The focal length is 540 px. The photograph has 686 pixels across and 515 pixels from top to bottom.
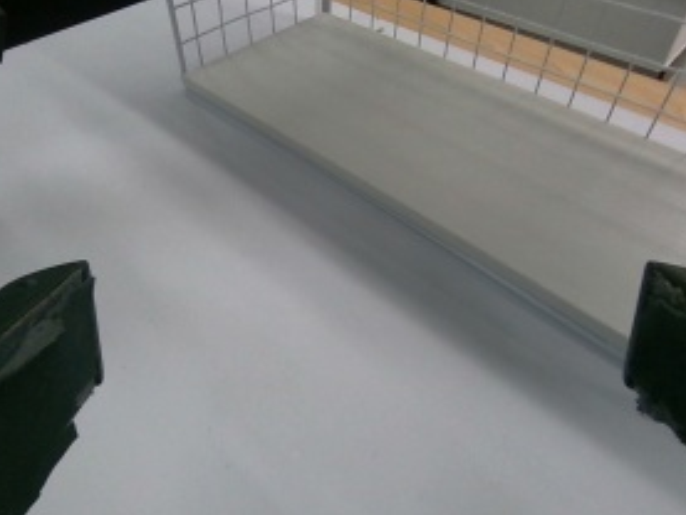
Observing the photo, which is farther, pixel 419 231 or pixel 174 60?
pixel 174 60

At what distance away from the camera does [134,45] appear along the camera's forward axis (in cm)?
45.7

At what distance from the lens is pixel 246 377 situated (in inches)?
9.53

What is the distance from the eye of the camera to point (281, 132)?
0.345 metres

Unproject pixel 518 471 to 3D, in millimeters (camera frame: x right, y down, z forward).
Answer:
(69, 84, 217)

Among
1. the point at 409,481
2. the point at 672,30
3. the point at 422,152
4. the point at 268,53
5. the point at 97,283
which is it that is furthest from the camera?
the point at 672,30

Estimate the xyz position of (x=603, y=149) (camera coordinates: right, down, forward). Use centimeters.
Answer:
(15.7, -6.5, 33.3)

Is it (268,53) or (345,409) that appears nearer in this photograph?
(345,409)

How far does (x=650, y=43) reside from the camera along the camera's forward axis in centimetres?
152.6

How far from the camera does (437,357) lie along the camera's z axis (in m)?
0.251

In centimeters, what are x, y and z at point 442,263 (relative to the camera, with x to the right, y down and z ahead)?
(5.2, 0.3, 29.0)

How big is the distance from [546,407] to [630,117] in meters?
0.234

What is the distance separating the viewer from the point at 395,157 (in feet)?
1.074

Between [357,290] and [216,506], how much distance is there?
120 millimetres

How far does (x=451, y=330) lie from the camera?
0.857ft

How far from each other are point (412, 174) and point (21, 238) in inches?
8.99

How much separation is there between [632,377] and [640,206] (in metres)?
0.245

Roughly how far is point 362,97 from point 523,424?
9.40 inches

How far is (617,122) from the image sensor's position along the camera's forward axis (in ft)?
1.203

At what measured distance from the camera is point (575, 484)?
21.4 centimetres

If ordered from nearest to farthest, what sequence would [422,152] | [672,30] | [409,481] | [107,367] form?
[409,481] < [107,367] < [422,152] < [672,30]

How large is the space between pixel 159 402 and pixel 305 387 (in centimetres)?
6.4

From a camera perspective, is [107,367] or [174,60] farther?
[174,60]
